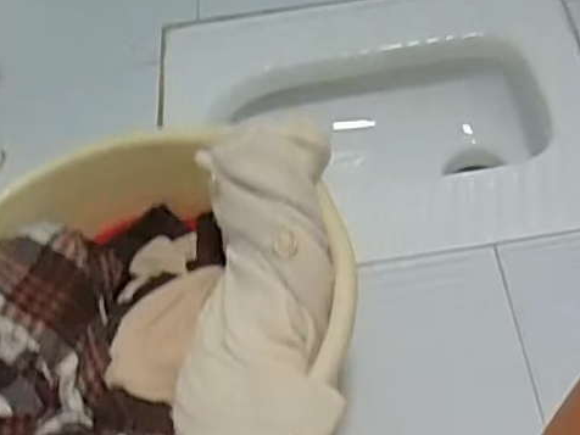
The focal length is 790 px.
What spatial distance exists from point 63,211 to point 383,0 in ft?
1.786

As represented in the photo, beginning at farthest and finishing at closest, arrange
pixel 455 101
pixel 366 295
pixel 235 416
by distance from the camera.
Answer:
pixel 455 101 > pixel 366 295 > pixel 235 416

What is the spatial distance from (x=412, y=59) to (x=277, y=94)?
18.2 centimetres

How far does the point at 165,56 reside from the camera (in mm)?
1103

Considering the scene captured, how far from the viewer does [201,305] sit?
64.1 cm

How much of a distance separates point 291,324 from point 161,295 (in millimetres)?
122

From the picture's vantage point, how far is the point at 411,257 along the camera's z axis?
0.805 metres

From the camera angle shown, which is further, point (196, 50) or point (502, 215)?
point (196, 50)

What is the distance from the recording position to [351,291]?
55.8cm

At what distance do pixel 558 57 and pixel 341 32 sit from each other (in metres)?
0.295

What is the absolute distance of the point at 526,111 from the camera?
1029 millimetres

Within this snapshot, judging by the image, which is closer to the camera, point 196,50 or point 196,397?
point 196,397

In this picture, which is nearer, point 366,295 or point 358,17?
point 366,295

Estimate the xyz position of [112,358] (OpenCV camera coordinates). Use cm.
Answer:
(-13.0, 10.4, 60.7)

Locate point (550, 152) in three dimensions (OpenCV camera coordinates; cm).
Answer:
(28.8, -7.2, 84.6)

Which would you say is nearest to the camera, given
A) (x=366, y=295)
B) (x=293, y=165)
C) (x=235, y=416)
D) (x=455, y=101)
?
(x=235, y=416)

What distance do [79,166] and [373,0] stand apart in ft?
1.745

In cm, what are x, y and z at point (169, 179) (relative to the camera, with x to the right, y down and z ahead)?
(-10.4, -3.4, 71.1)

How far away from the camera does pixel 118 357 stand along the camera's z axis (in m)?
0.597

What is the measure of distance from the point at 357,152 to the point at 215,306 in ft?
1.551

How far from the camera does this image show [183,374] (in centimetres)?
57.6

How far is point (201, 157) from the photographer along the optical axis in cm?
60.9

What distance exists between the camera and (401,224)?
0.816 m
